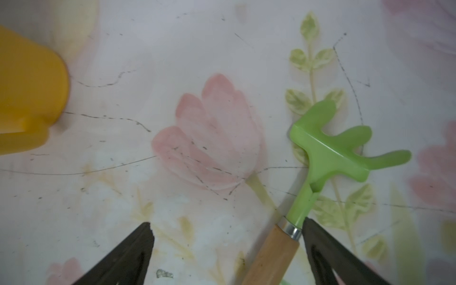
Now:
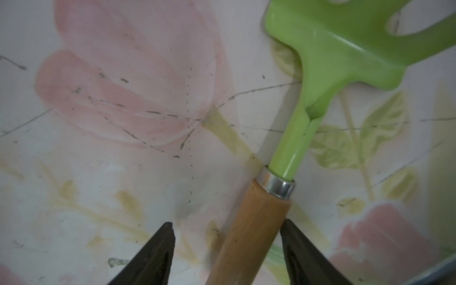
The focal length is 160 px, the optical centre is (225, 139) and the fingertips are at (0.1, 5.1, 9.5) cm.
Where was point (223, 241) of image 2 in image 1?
[248, 268]
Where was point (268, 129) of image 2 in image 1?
[287, 192]
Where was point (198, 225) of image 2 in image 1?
[230, 253]
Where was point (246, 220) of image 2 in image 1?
[269, 251]
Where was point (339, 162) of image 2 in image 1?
[332, 223]
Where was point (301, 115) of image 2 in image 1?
[307, 188]
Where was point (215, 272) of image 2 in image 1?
out of view
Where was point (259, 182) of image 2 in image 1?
[280, 226]
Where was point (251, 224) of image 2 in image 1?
[272, 253]
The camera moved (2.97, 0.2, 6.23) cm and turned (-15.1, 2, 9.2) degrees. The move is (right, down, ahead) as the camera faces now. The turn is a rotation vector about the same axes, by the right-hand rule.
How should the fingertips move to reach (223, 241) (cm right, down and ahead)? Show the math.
In image 1: (248, 268)
Lens distortion: small
Without the rotation = (248, 268) rotated by (15.1, -2, -9.2) degrees = (254, 205)
Shift in y = 205 - 241 = -36 px
Pixels from centre = 205 - 139 = 66 px
Depth = (focal length · move down - pixels from centre · move ahead) / shift = (160 · 0.2 - 66 · 6.23) / (-36) = (32 - 411.18) / (-36) = -379.18 / (-36) = 10.5 cm
Right of the camera ≈ -0.1 cm
Down from the camera ≈ 6.3 cm
From the fingertips = (right, down, depth) - fingertips = (-0.1, 6.3, 10.5) - (0.1, 5.1, 9.5) = (-0.2, 1.2, 1.0) cm
If I closed now, would that point be between the fingertips? maybe
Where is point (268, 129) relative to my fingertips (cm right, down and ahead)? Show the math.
In image 1: (287, 192)
Lens distortion: small
Without the rotation = (287, 192) rotated by (15.1, -2, -9.2) degrees = (282, 138)
Shift in x = 282 - 268 = 14 px
Pixels from centre = 282 - 225 = 57 px
Depth = (focal length · move right - pixels from centre · move ahead) / shift = (160 · 2.97 - 57 · 6.23) / 14 = (475.2 - 355.11) / 14 = 120.09 / 14 = 8.6 cm
Right of the camera = (x - centre x) · depth / focal length = (268 - 225) · 8.6 / 160 = 2.3 cm
Down from the camera = (y - centre y) · depth / focal length = (129 - 139) · 8.6 / 160 = -0.5 cm
From the fingertips = (right, down, depth) - fingertips = (2.3, -0.5, 8.6) - (0.1, 5.1, 9.5) = (2.2, -5.6, -0.9) cm
If I closed now, would that point be between the fingertips? no
